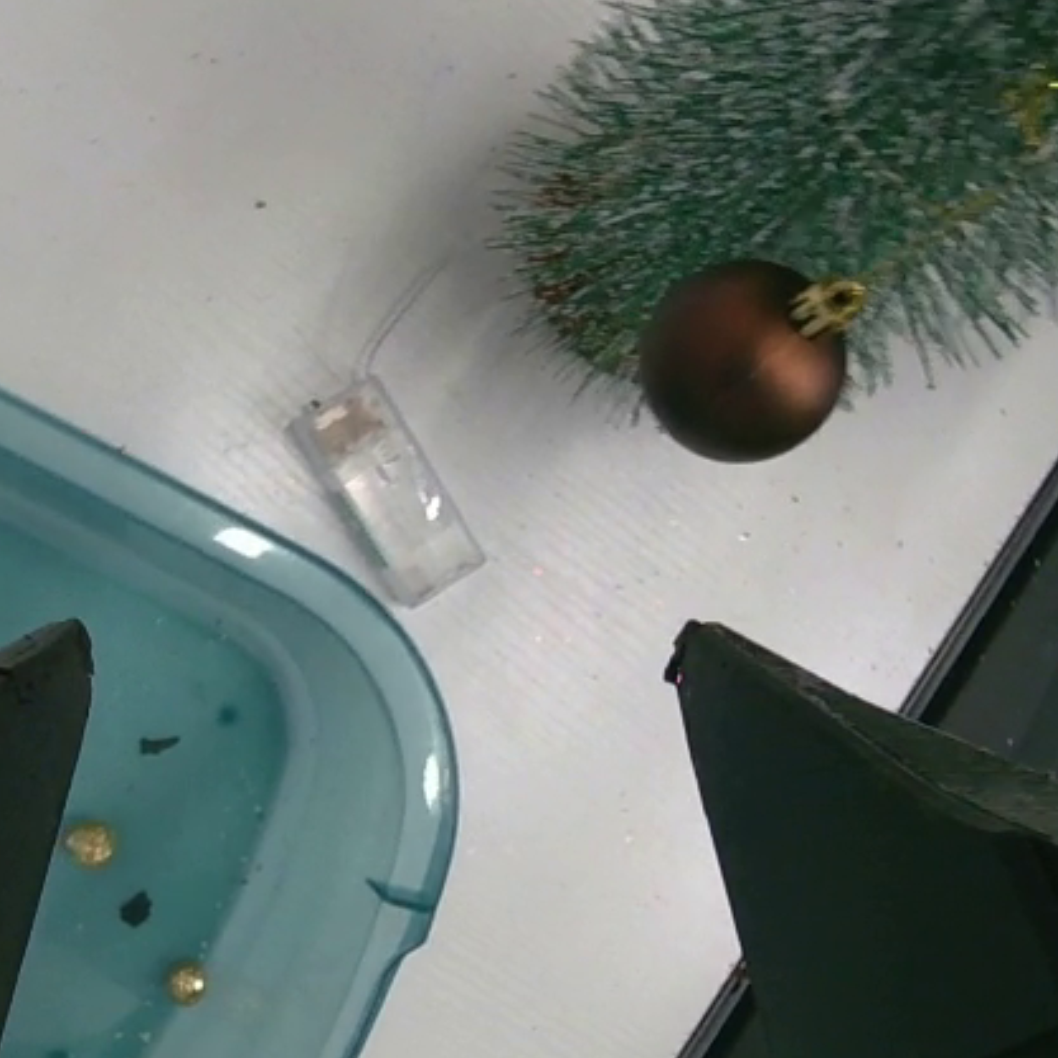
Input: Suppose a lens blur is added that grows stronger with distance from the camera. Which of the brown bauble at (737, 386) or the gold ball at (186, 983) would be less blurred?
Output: the brown bauble
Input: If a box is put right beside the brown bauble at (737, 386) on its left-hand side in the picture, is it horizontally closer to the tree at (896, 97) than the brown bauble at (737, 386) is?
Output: no
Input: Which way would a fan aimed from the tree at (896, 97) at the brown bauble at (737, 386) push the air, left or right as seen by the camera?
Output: left
